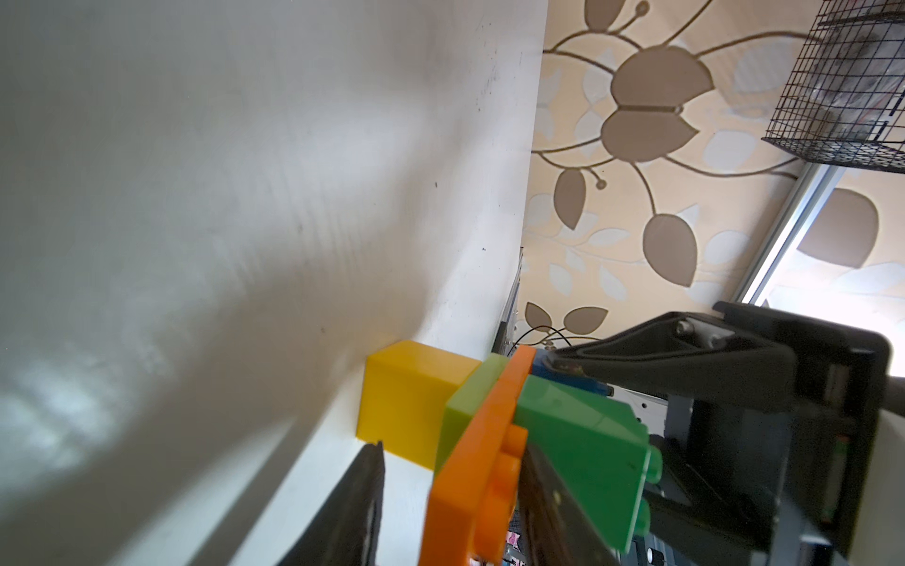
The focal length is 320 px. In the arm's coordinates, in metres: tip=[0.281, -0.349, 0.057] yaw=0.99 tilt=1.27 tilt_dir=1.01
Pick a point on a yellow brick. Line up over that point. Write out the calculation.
Yellow brick: pixel (407, 402)
Going straight down, the gripper lands at: (436, 456)
Gap right in the picture ≈ 0.017 m (as if seen from straight overhead; perspective puts the point's pixel left of the landing spot)
Gap up in the picture ≈ -0.002 m
Picture right, in the arm's axes = (cos(yaw), sin(yaw)) = (cos(0.99), sin(0.99)) = (0.549, 0.836)
Picture up, in the arm's axes = (-sin(yaw), cos(yaw)) = (-0.836, 0.549)
Move = gap right × picture right + gap up × picture up = 0.017 × (0.549, 0.836) + (-0.002) × (-0.836, 0.549) = (0.011, 0.013) m
Target = tip + move = (0.281, -0.349) + (0.011, 0.013) = (0.292, -0.336) m
Distance to move = √(0.011² + 0.013²) = 0.017 m
Lined up to begin with (within 0.02 m)? 0.017 < 0.02, so yes
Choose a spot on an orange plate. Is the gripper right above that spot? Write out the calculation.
Orange plate: pixel (464, 489)
Going straight down, the gripper lands at: (436, 456)
Gap right in the picture ≈ -0.018 m (as if seen from straight overhead; perspective puts the point's pixel right of the landing spot)
Gap up in the picture ≈ 0.019 m (as if seen from straight overhead; perspective puts the point's pixel below the landing spot)
Picture right, in the arm's axes = (cos(yaw), sin(yaw)) = (cos(0.99), sin(0.99)) = (0.549, 0.836)
Picture up, in the arm's axes = (-sin(yaw), cos(yaw)) = (-0.836, 0.549)
Move = gap right × picture right + gap up × picture up = -0.018 × (0.549, 0.836) + 0.019 × (-0.836, 0.549) = (-0.026, -0.005) m
Target = tip + move = (0.281, -0.349) + (-0.026, -0.005) = (0.255, -0.354) m
Distance to move = √((-0.026)² + (-0.005)²) = 0.026 m
Lined up (within 0.02 m)? 0.026 ≥ 0.02, so no
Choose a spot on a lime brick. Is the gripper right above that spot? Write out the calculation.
Lime brick: pixel (470, 391)
Going straight down, the gripper lands at: (436, 456)
Gap right in the picture ≈ 0.020 m
Gap up in the picture ≈ 0.007 m
Picture right, in the arm's axes = (cos(yaw), sin(yaw)) = (cos(0.99), sin(0.99)) = (0.549, 0.836)
Picture up, in the arm's axes = (-sin(yaw), cos(yaw)) = (-0.836, 0.549)
Move = gap right × picture right + gap up × picture up = 0.020 × (0.549, 0.836) + 0.007 × (-0.836, 0.549) = (0.005, 0.021) m
Target = tip + move = (0.281, -0.349) + (0.005, 0.021) = (0.286, -0.328) m
Distance to move = √(0.005² + 0.021²) = 0.022 m
Lined up (within 0.02 m)? 0.022 ≥ 0.02, so no
